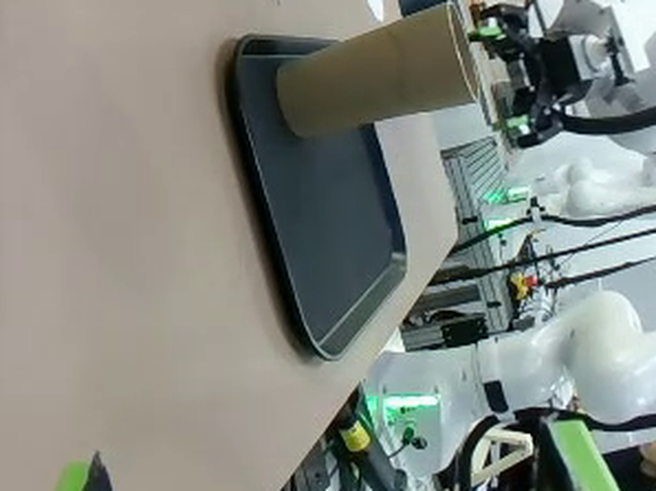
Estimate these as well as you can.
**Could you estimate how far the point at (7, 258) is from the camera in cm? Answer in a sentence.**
Seen from the camera, the point at (7, 258) lies at a depth of 32.1 centimeters.

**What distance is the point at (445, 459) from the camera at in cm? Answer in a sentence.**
From the viewpoint of this photo, the point at (445, 459) is 114.7 centimeters away.

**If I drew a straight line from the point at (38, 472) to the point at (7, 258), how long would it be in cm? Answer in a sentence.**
The straight-line distance between the point at (38, 472) and the point at (7, 258) is 9.1 centimeters.

